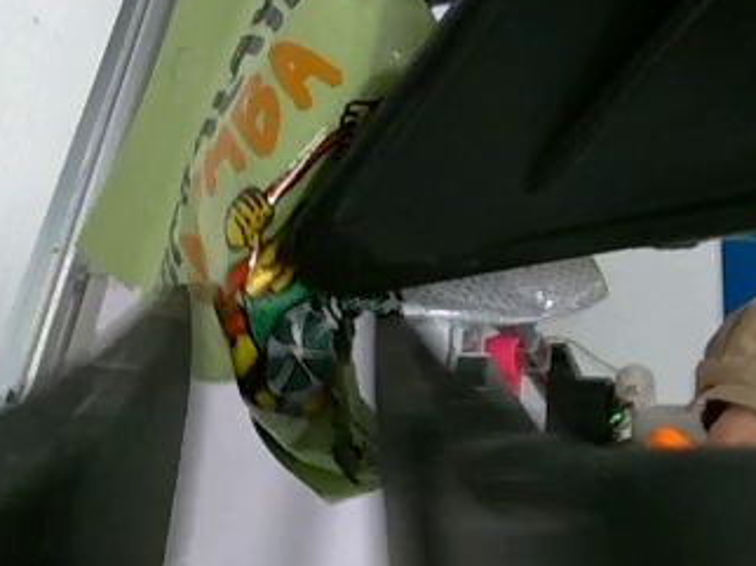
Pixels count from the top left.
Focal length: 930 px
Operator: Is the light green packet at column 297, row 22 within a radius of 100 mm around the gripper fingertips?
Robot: Yes
